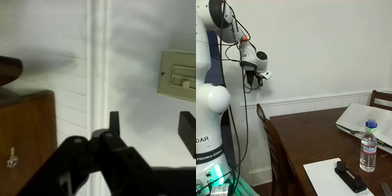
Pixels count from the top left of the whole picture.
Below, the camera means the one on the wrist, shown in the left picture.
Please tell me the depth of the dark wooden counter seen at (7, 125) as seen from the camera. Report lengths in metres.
It's 0.487m away.
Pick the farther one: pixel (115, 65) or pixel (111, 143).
Pixel (115, 65) sits farther back.
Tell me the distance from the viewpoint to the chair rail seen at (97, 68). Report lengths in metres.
0.436m from the camera.
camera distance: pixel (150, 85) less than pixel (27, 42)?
Yes.
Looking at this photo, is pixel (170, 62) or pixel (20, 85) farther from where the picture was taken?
Pixel (20, 85) is the farther one.
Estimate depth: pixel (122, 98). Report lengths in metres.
I'd estimate 0.429m.
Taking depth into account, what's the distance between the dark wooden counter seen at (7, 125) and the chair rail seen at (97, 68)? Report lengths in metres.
Estimated: 0.252m.
